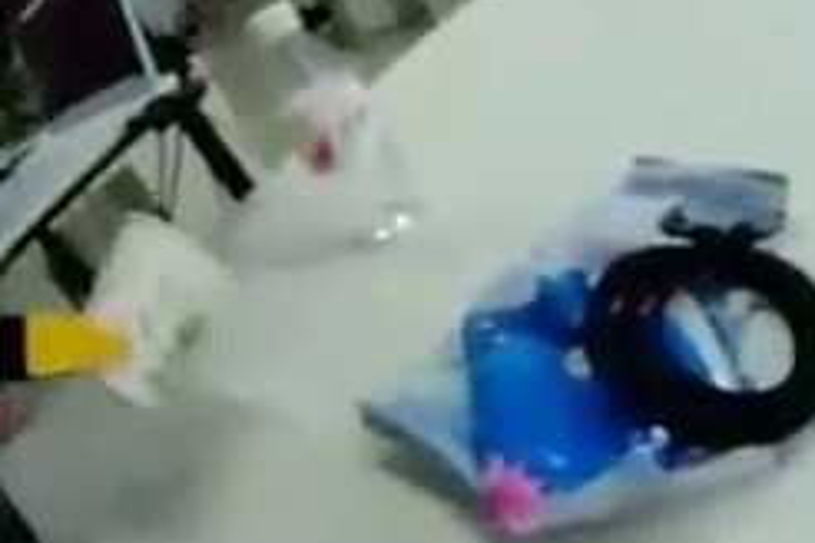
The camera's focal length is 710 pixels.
The longest measurement of the plastic bottle at [346, 147] is around 0.18 m.
The physical width of the plastic bottle at [346, 147] comes out to 0.06 m.
In camera coordinates, the plastic bottle at [346, 147] has a depth of 0.45 m.
